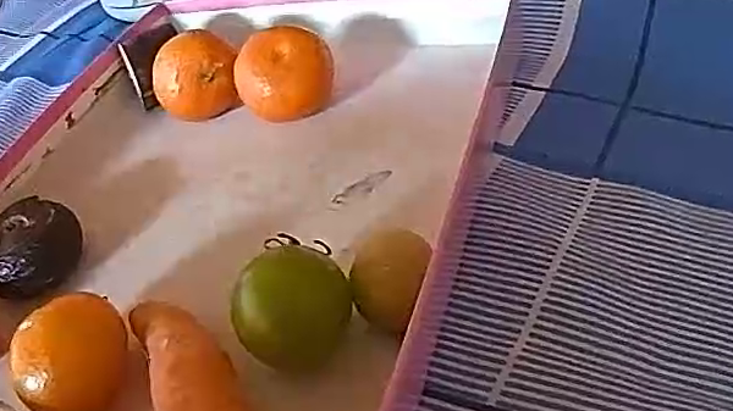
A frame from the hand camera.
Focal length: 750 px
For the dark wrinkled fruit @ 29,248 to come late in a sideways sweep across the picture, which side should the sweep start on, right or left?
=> right
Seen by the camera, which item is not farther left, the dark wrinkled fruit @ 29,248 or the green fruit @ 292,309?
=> the green fruit
